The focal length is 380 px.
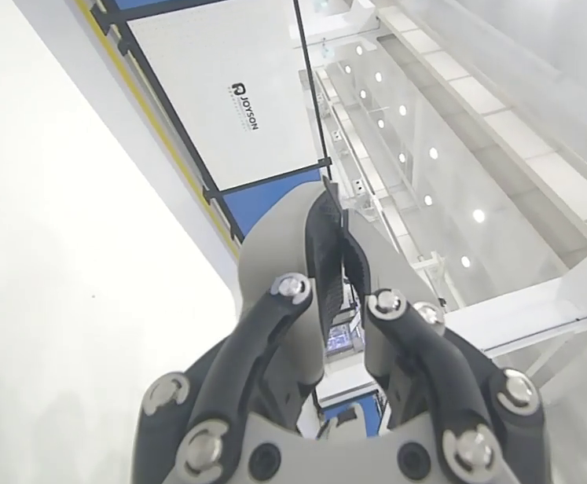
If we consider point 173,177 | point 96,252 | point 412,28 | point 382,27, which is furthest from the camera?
point 382,27

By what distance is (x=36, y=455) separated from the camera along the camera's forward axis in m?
0.266

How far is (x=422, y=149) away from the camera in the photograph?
7130 millimetres

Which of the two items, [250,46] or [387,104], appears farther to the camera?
[387,104]

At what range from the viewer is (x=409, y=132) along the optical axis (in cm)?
758.7

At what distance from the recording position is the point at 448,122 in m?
6.049

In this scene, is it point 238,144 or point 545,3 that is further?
point 545,3

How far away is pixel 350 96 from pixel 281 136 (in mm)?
6528

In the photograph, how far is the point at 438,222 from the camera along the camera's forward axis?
7217 mm

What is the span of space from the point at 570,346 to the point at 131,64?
5654mm

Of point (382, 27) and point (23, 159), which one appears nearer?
point (23, 159)

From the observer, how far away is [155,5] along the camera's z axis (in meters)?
1.927

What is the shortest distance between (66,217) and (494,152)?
6294 mm

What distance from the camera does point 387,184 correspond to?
25.954 ft

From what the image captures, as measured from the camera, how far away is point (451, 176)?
640.6 cm

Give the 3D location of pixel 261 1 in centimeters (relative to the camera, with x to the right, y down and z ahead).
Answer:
(-18.2, -135.1, 190.4)

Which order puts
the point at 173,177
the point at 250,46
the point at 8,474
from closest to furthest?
1. the point at 8,474
2. the point at 250,46
3. the point at 173,177

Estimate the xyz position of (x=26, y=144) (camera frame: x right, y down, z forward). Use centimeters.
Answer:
(-22.4, -8.4, 32.1)

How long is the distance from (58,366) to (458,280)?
281.32 inches

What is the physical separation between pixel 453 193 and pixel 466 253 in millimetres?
1192

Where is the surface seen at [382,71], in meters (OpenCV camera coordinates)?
(2.065, -3.955, 7.694)

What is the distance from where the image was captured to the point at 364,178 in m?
7.728

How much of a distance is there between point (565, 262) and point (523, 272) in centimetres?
95.7
